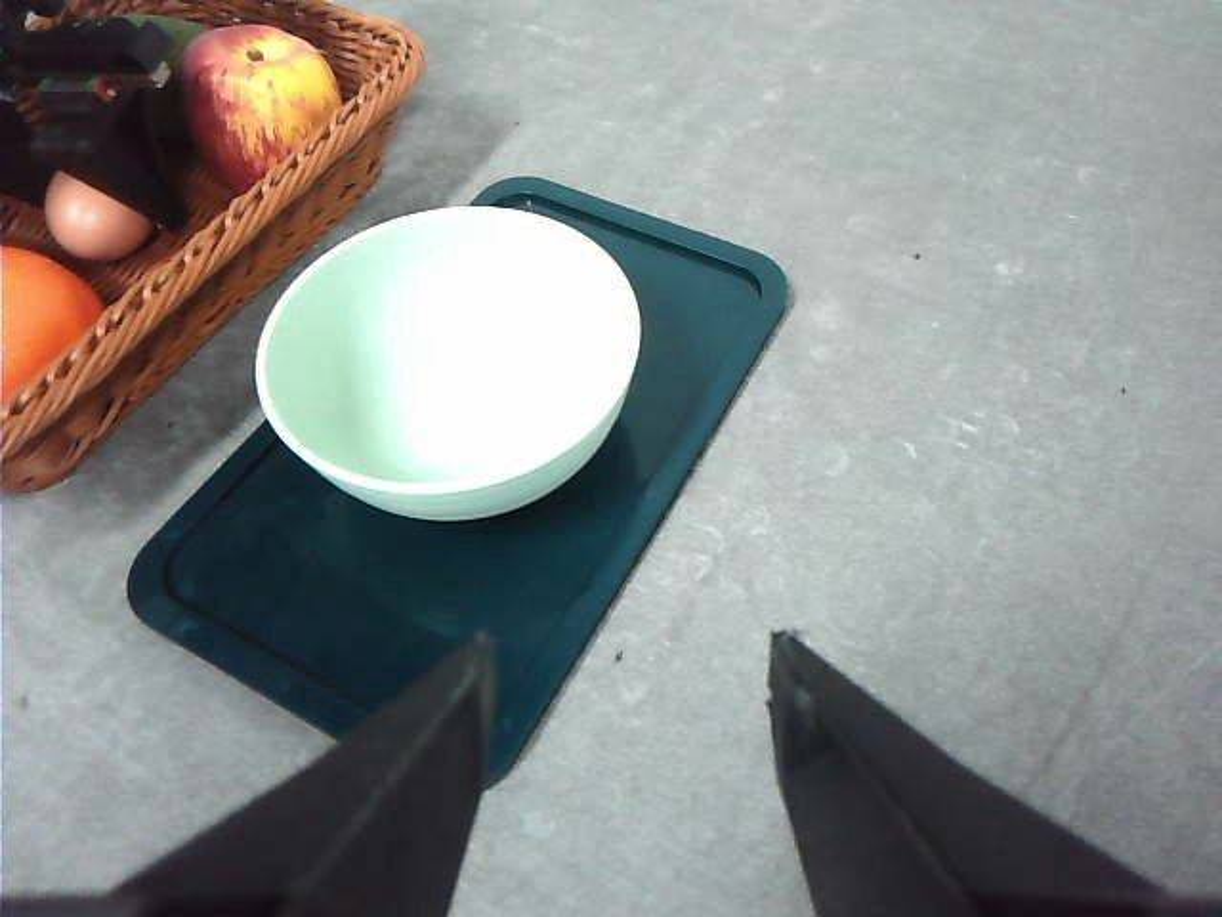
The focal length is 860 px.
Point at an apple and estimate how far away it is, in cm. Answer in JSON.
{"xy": [260, 86], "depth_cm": 37.7}
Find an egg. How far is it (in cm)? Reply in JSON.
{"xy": [96, 228], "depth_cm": 38.3}
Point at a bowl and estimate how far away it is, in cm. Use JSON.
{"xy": [447, 362], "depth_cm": 35.8}
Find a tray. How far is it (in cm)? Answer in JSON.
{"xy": [312, 593], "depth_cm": 31.7}
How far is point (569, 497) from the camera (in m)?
0.338
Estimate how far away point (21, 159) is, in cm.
37.9
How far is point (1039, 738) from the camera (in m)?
0.286
